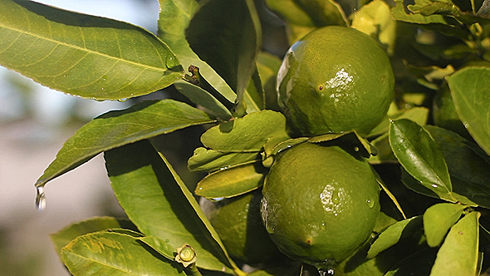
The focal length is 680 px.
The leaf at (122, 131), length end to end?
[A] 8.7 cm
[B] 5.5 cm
A

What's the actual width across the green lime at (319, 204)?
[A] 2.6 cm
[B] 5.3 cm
B

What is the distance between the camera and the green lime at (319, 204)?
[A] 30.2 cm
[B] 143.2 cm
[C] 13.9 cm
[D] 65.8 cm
A

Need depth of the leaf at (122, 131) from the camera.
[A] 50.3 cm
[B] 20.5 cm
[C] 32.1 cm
C

